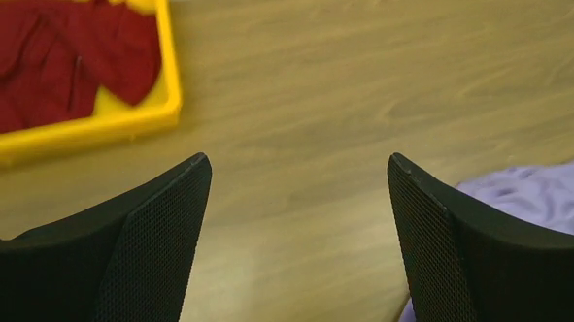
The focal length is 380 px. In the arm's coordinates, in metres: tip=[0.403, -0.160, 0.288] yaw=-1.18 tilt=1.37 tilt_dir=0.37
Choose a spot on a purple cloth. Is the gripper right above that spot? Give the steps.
Purple cloth: at (573, 198)
Spot straight below the gripper: (285, 258)
Offset right in the image ≈ 0.309 m
Offset up in the image ≈ 0.058 m
Image right, in the arm's axes = (cos(yaw), sin(yaw)) = (cos(-1.18), sin(-1.18)) = (0.381, -0.925)
Image up, in the arm's axes = (-sin(yaw), cos(yaw)) = (0.925, 0.381)
Move = offset right · image right + offset up · image up = 0.309 · (0.381, -0.925) + 0.058 · (0.925, 0.381) = (0.171, -0.264) m
New position = tip + move = (0.403, -0.160) + (0.171, -0.264) = (0.574, -0.424) m
Length of the move = √(0.171² + (-0.264)²) = 0.315 m
Lined up (within 0.02 m)? 0.315 ≥ 0.02, so no
